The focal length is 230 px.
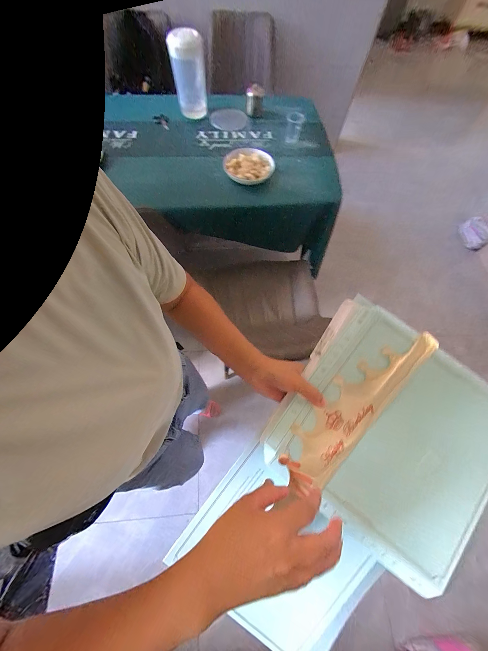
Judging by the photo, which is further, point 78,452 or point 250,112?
point 250,112

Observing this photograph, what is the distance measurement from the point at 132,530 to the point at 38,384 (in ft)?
4.25

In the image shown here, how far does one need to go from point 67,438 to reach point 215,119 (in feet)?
4.35

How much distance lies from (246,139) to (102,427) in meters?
1.21

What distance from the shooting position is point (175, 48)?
84.6 cm

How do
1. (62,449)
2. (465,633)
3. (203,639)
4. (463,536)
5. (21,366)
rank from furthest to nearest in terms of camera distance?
(465,633) > (203,639) > (463,536) > (62,449) > (21,366)

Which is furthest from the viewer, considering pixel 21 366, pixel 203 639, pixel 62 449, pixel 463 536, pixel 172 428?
pixel 203 639

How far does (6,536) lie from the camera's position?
161 mm

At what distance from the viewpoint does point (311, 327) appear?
91.8cm

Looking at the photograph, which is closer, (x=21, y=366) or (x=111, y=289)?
(x=21, y=366)

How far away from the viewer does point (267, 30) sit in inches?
42.09

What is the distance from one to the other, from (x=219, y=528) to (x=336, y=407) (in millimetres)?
213

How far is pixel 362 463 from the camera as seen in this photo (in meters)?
0.33

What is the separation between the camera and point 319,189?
0.98 meters

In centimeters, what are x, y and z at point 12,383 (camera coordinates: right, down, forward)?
(-16.4, 4.1, 16.4)

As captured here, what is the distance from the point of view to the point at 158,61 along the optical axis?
1210 mm

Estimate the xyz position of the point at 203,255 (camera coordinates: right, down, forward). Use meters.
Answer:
(-0.202, -0.345, 1.146)

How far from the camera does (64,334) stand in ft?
0.63

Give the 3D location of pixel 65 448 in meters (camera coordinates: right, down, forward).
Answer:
(-0.146, 0.101, 0.190)

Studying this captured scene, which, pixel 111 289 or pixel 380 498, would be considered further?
pixel 380 498

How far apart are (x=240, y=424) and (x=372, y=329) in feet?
3.61

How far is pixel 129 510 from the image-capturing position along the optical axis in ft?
3.66

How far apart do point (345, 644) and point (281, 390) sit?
56.75 inches
